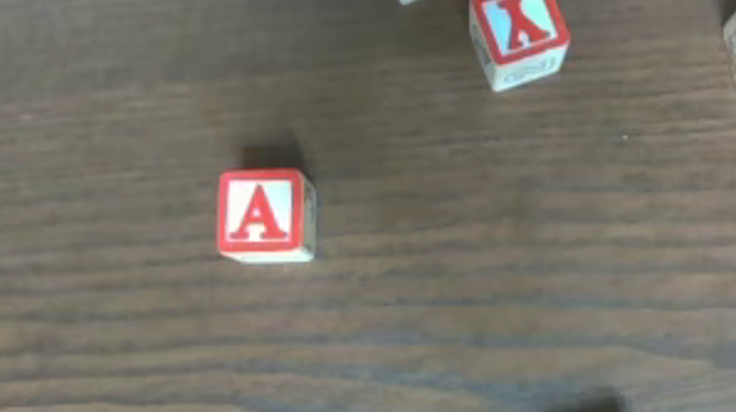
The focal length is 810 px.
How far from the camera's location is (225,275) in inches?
12.79

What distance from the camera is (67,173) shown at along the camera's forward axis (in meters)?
0.34

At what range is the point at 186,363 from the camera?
0.32 m

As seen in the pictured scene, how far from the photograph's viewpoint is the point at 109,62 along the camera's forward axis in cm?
34.7

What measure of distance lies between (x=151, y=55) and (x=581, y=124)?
18.0 cm

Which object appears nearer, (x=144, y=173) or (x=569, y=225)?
(x=569, y=225)

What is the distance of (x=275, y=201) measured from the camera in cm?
29.6

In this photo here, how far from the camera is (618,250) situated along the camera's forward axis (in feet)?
1.01

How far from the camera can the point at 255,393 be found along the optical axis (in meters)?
0.32

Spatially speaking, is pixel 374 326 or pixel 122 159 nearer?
pixel 374 326

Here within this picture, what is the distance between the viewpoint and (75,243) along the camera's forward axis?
334 mm

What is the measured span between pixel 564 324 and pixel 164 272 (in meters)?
0.16

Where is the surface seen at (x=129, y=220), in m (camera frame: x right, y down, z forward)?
(-0.093, 0.006, 0.333)

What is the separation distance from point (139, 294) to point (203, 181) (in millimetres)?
51

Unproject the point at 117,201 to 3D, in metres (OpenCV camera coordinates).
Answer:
(-0.099, -0.002, 0.336)

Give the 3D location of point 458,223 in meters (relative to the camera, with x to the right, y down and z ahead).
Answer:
(0.037, 0.007, 0.318)

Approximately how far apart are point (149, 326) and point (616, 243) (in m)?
0.19

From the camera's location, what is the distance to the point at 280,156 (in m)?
0.33

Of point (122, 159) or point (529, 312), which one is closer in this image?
point (529, 312)

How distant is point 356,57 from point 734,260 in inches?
6.84

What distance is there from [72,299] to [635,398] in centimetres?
22.2
